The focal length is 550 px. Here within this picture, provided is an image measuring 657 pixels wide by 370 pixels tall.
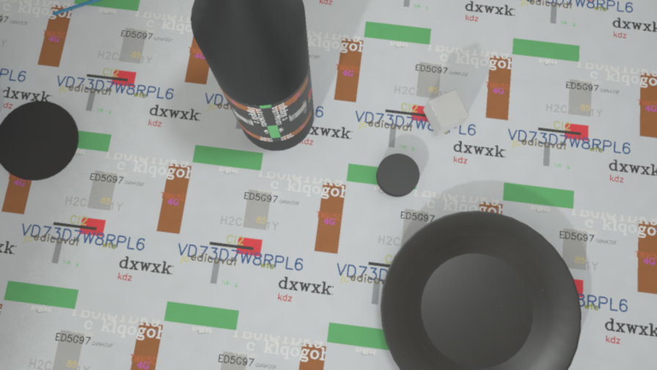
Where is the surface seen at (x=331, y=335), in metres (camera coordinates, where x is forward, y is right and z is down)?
(0.601, 0.003, 0.163)

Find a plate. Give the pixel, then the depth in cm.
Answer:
(479, 298), 60.4 cm

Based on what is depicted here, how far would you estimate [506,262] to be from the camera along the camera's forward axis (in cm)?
61.1

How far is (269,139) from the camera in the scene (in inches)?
23.38

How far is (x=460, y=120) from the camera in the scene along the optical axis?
0.618 meters

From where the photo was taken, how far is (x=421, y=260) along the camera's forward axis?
60.5 centimetres

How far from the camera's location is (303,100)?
535 millimetres

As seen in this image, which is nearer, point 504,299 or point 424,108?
point 504,299

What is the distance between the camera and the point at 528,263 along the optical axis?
0.606m

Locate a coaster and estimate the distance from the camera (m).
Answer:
(37, 140), 0.641 m

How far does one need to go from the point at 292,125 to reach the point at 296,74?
11.1 cm

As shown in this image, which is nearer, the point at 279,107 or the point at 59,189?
the point at 279,107

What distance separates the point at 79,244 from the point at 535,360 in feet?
1.690

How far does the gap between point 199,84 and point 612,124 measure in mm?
491

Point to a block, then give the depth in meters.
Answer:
(446, 111), 0.614 meters

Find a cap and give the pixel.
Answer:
(397, 175)

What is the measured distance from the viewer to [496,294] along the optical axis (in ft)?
1.984

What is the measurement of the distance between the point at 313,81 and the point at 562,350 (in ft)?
1.332

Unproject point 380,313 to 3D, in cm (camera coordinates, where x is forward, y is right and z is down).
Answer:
(60.5, 5.7, 14.0)

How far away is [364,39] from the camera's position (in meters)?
0.669

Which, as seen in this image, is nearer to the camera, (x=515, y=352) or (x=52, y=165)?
(x=515, y=352)
